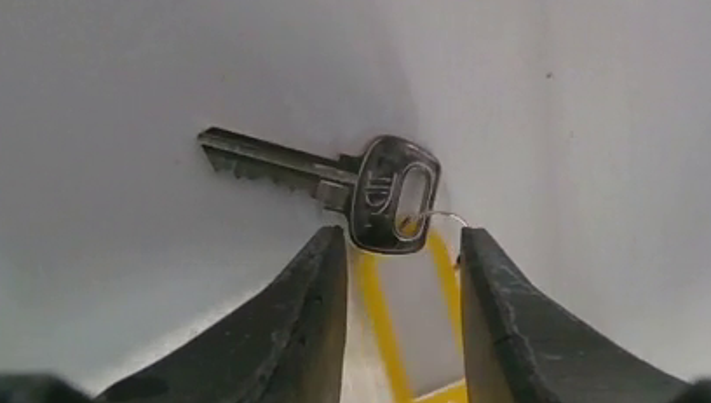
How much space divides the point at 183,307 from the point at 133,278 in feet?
0.038

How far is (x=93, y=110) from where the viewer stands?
0.133 m

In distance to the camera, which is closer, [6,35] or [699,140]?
[6,35]

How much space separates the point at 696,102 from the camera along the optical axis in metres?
0.198

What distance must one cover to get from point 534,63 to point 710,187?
0.076 m

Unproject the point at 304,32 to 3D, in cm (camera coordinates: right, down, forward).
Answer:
(-1.0, -3.3, 14.6)

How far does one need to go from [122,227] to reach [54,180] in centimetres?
1.4

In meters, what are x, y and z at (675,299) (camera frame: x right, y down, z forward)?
(0.093, 0.028, 0.213)

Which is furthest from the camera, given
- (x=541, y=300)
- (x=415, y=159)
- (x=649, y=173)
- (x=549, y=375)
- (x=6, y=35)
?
(x=649, y=173)

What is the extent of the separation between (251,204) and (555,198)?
0.254 ft

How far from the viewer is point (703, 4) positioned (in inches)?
7.53

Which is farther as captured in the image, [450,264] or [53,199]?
[450,264]

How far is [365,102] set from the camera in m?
0.155

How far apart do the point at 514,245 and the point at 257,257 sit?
0.213 ft

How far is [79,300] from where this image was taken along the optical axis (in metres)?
0.140

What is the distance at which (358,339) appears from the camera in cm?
16.8

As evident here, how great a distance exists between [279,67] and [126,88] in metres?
0.029

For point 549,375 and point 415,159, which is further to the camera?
point 415,159

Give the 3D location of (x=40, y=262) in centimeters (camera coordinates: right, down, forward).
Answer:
(-5.4, 1.0, 13.5)

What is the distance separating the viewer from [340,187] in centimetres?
15.6

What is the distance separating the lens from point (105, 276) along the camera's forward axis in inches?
5.54

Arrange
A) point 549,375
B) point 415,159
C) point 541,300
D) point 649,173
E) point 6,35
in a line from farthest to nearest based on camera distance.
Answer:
1. point 649,173
2. point 415,159
3. point 6,35
4. point 541,300
5. point 549,375

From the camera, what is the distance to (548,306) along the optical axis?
10.2 centimetres
